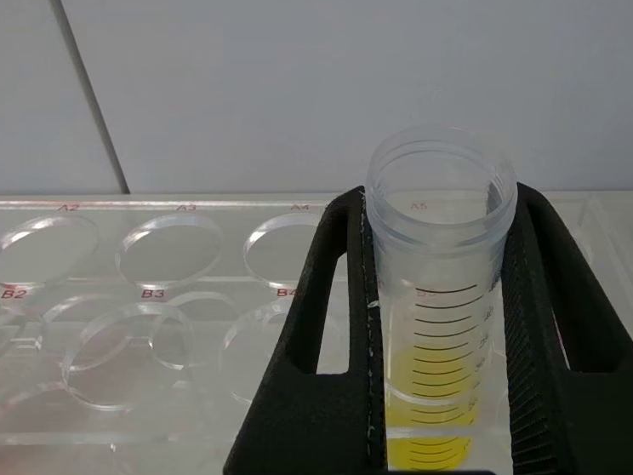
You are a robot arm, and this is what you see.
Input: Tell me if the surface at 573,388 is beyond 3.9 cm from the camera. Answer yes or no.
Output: Yes
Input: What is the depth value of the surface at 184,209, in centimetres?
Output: 28.7 cm, roughly.
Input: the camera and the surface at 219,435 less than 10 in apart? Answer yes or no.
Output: Yes
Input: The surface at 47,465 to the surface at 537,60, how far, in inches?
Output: Close to 9.8 in.
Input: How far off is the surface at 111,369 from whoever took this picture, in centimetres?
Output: Depth: 21.2 cm.
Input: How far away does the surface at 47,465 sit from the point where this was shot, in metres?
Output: Somewhere near 0.190 m.
